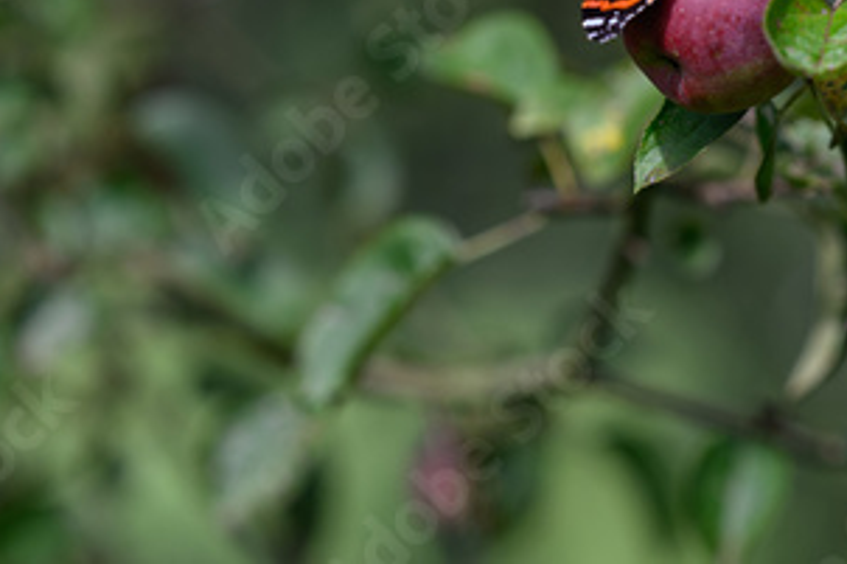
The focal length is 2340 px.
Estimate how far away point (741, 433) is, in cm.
94.2
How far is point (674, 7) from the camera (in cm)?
70.7
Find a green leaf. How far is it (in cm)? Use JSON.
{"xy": [368, 304], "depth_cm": 86.6}
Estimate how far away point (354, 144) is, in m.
1.24
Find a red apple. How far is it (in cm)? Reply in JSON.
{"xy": [713, 15], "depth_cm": 69.8}
